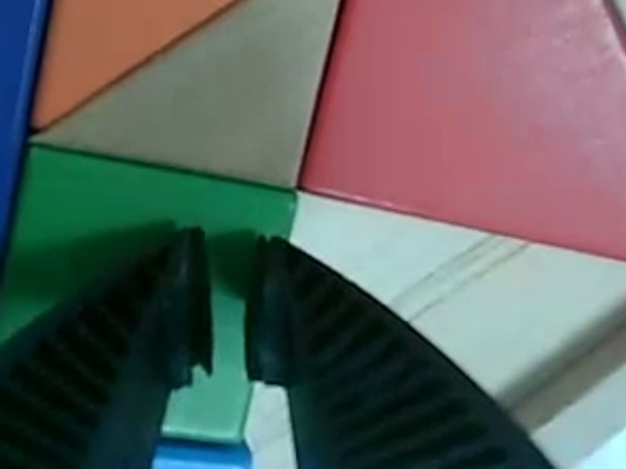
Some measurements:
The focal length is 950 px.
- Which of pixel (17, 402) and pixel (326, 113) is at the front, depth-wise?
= pixel (17, 402)
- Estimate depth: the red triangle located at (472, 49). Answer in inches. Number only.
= 5.0
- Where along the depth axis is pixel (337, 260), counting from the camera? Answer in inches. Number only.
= 5.4
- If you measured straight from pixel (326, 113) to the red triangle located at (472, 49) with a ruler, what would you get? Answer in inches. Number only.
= 0.9
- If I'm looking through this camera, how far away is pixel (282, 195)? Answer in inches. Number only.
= 4.9
